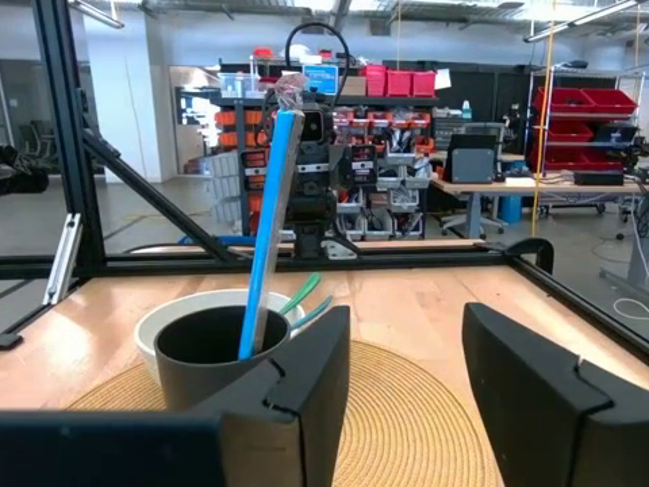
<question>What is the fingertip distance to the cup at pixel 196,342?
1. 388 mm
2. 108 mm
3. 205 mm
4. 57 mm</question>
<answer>3</answer>
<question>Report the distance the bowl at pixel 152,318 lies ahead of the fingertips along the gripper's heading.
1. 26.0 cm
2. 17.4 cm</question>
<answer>1</answer>
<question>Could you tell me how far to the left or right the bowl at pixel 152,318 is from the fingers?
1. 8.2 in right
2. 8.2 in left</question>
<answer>2</answer>
